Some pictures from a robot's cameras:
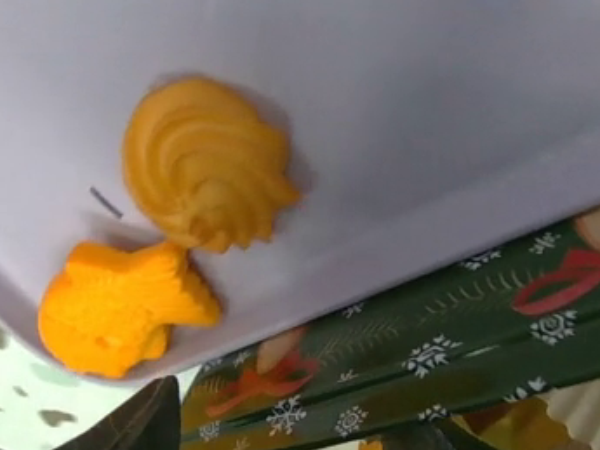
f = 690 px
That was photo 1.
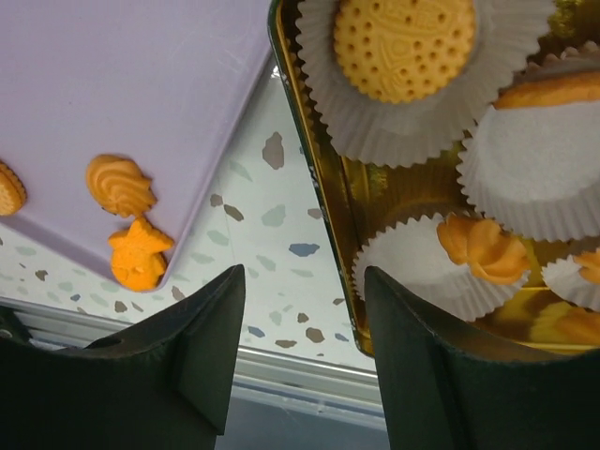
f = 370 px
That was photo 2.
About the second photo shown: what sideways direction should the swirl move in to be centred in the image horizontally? Right.
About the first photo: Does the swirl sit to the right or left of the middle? Left.
